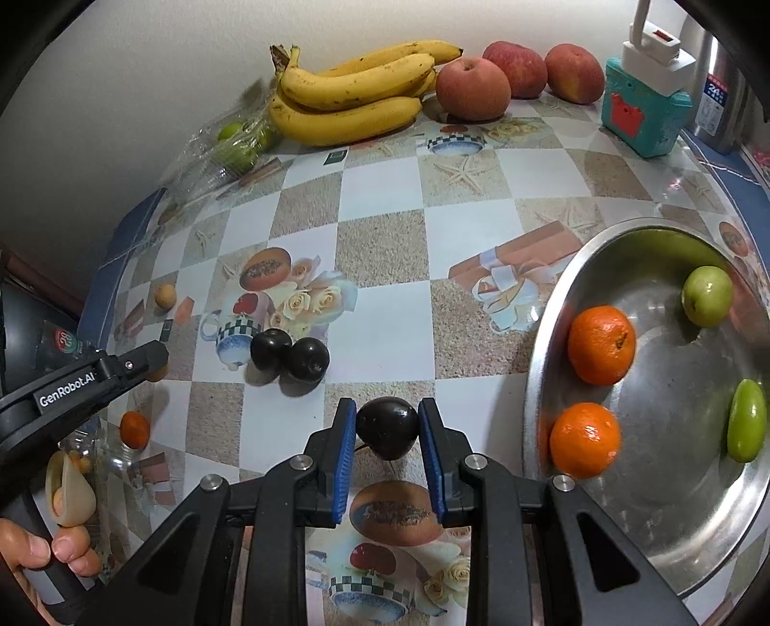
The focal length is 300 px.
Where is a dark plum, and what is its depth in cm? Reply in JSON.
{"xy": [386, 427], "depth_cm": 11.5}
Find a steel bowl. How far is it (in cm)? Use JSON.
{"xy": [554, 337], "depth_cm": 12.0}
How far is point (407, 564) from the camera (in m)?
0.126
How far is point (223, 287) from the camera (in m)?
0.235
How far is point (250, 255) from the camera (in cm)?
23.7
